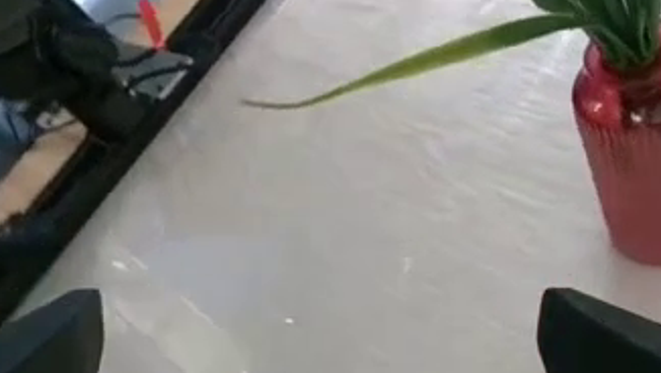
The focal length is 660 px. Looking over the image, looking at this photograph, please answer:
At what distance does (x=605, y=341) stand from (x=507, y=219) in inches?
12.53

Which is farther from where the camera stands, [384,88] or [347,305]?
[384,88]

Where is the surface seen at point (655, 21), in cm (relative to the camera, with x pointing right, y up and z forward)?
(11.3, 5.8, 24.2)

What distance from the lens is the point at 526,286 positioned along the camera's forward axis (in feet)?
1.227

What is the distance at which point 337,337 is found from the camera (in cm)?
40.9

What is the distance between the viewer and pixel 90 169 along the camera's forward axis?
616 millimetres

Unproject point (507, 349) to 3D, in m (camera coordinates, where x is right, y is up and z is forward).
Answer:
(0.094, -0.088, 0.358)

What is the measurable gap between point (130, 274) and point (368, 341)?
229 millimetres

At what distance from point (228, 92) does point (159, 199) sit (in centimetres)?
12.1

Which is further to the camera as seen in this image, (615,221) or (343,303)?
(343,303)

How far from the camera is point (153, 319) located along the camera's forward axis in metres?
0.489

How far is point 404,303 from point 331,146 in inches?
6.03

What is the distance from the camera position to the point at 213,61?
0.638 metres

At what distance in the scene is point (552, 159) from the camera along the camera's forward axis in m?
0.414

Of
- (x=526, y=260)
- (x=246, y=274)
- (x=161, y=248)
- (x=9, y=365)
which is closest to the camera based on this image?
(x=9, y=365)

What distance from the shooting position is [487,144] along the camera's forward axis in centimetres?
44.3

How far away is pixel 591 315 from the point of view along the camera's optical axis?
0.097 meters

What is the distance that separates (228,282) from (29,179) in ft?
1.069

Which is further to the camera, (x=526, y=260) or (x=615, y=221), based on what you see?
(x=526, y=260)

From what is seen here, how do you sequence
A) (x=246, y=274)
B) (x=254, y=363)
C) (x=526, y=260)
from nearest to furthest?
(x=526, y=260)
(x=254, y=363)
(x=246, y=274)

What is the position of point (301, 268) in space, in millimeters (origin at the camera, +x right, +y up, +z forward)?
(-21, -57, 452)

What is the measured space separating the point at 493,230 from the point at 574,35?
15.6 cm

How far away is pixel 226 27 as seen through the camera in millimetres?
643
